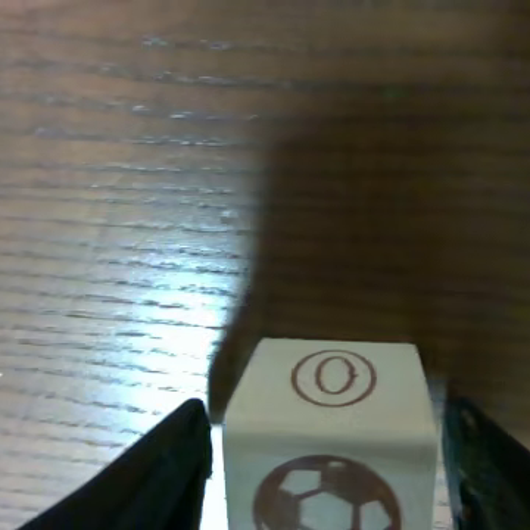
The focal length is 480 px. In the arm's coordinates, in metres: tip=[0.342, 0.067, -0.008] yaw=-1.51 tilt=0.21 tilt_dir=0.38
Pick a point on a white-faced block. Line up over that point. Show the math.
White-faced block: at (324, 433)
Going straight down, the gripper lands at: (315, 438)
Gap right in the picture ≈ 0.003 m
Gap up in the picture ≈ 0.016 m
Picture right, in the arm's axes = (cos(yaw), sin(yaw)) = (cos(-1.51), sin(-1.51)) = (0.061, -0.998)
Picture up, in the arm's axes = (-sin(yaw), cos(yaw)) = (0.998, 0.061)
Move = gap right × picture right + gap up × picture up = 0.003 × (0.061, -0.998) + 0.016 × (0.998, 0.061) = (0.016, -0.002) m
Target = tip + move = (0.342, 0.067) + (0.016, -0.002) = (0.358, 0.065) m
Distance to move = √(0.016² + (-0.002)²) = 0.016 m
Lined up before the move (within 0.02 m)? 0.016 < 0.02, so yes
